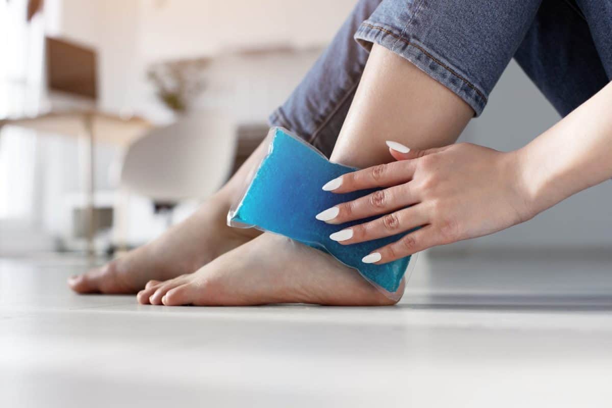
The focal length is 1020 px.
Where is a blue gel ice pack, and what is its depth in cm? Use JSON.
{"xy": [305, 199], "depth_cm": 89.8}
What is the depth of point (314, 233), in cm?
90.8
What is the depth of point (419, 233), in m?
0.879
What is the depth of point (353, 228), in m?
0.890
